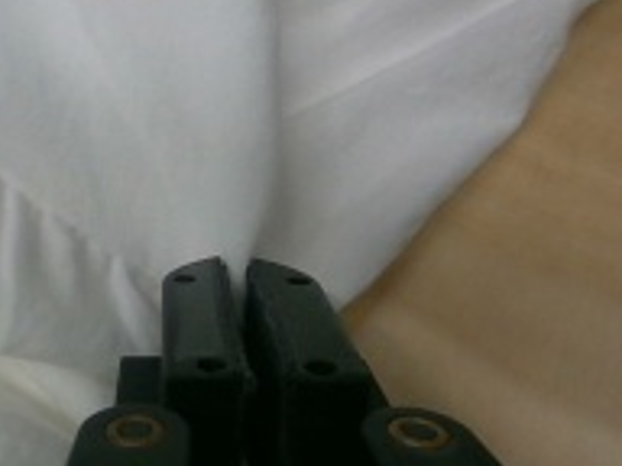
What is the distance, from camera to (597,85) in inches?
5.75

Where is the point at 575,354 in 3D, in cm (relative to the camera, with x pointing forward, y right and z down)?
(12.7, 4.3, 2.1)

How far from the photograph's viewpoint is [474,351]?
0.422ft

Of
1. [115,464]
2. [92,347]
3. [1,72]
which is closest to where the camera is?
[115,464]

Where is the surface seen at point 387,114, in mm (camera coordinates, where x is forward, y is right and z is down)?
(126, 12, -20)

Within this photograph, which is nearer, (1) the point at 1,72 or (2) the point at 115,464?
(2) the point at 115,464

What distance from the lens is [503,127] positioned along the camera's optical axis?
0.421 feet

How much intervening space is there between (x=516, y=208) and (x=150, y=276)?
0.207 ft

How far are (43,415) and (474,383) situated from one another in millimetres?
72

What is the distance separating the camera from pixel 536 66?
0.138 meters

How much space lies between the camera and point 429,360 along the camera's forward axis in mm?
120

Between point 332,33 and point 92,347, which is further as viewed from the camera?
point 332,33

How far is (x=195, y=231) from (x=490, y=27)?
0.067 m

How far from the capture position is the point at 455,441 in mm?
68

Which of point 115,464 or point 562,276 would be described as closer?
point 115,464

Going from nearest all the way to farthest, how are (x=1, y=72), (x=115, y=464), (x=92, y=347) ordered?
(x=115, y=464), (x=92, y=347), (x=1, y=72)

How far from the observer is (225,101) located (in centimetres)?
12.4

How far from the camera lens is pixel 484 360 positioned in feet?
0.418

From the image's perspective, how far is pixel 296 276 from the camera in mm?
94

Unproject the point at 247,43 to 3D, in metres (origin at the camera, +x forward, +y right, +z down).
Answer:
(0.130, -0.012, -0.034)

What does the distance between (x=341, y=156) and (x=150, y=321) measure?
0.141 ft

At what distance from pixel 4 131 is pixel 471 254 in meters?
0.089
